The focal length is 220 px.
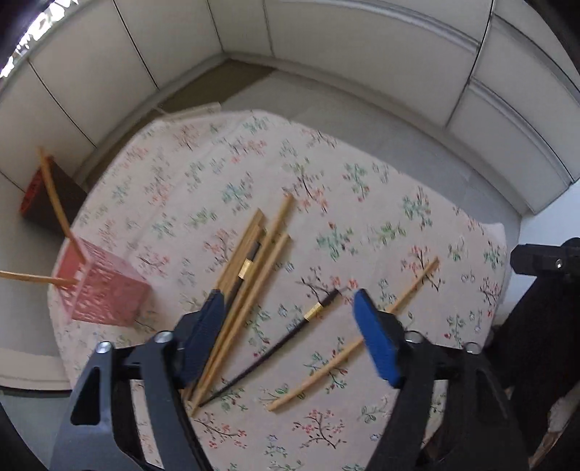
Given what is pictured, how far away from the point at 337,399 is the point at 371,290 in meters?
0.115

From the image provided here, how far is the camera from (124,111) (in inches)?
27.37

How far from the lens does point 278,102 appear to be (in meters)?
0.728

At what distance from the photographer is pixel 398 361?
6.4 centimetres

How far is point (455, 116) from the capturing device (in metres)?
0.440

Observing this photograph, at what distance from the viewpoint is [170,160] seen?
0.301 m

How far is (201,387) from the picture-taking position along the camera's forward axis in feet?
0.591

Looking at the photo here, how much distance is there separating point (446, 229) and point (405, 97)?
0.549m

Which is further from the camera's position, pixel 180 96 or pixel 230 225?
pixel 180 96

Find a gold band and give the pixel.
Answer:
[313, 311]

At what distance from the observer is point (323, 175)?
264mm

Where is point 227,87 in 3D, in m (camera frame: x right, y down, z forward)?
(-0.284, -0.672, 0.816)

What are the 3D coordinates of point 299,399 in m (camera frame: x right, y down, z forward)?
(0.009, 0.156, 0.173)

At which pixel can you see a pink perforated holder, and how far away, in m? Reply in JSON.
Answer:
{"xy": [105, 286], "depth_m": 0.161}

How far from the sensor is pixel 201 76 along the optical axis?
0.909 metres

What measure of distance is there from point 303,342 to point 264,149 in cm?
24.4

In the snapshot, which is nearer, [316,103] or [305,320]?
[305,320]

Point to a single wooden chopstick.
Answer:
(359, 341)

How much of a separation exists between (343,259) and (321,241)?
30 mm

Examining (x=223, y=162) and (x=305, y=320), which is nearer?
(x=305, y=320)
